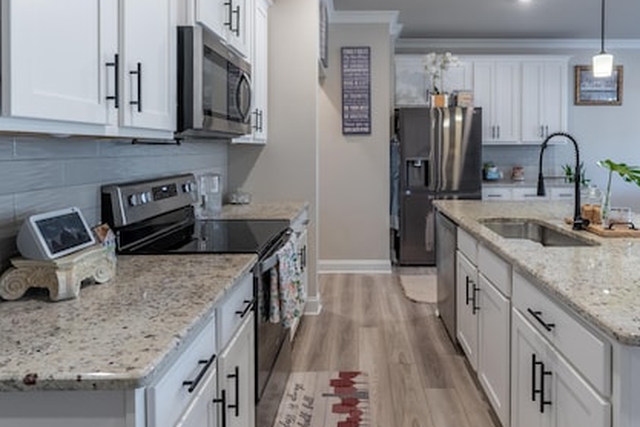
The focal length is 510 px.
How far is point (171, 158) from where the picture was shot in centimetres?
263

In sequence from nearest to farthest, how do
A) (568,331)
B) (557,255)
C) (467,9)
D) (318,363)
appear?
(568,331), (557,255), (318,363), (467,9)

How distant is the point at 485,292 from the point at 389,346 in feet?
3.62

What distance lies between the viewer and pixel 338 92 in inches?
197

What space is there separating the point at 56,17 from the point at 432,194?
4519mm

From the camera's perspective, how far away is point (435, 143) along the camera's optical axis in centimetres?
518

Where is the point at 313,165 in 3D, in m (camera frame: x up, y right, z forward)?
(0.36, -0.04, 3.79)

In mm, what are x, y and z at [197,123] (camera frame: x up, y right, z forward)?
(314, -422, 1801)

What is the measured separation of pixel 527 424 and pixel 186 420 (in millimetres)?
1149

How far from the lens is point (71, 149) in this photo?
5.63 feet

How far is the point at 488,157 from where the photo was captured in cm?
609

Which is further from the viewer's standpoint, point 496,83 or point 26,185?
point 496,83

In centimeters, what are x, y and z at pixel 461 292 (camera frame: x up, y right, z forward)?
(-44, 79, 283)

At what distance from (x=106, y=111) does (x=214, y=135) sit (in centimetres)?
98

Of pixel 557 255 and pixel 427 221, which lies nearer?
pixel 557 255

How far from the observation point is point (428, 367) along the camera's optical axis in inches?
113

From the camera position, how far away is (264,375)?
208 cm

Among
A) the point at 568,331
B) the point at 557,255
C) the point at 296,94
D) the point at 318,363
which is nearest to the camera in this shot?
the point at 568,331

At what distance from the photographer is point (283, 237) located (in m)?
2.32

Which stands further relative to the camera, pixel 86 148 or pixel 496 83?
pixel 496 83

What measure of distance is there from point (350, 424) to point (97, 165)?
150 centimetres

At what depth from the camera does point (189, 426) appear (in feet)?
3.88

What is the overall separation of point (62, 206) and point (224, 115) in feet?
2.43
